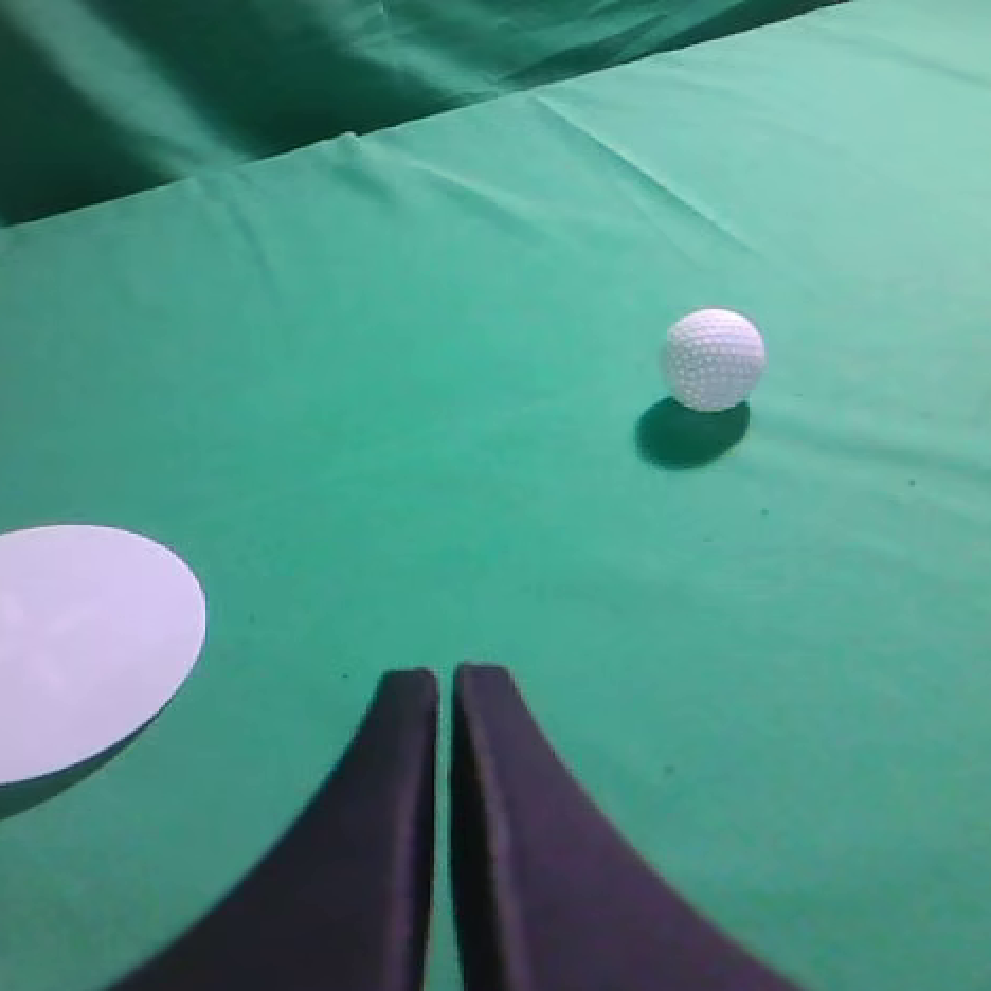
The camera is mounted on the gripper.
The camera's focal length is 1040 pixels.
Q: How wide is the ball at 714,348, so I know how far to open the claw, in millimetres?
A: 38
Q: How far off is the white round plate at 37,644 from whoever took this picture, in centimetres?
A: 35.7
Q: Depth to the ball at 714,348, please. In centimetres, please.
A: 39.2
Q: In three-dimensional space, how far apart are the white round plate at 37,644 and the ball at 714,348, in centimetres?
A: 26.5
